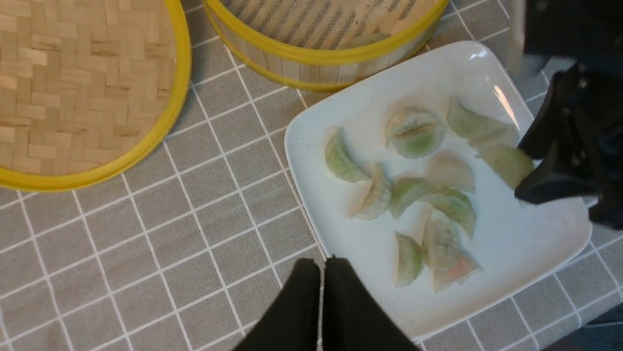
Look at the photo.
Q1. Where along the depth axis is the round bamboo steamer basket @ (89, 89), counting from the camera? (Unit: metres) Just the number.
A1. 0.426

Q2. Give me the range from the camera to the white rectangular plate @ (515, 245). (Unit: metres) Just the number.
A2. 0.412

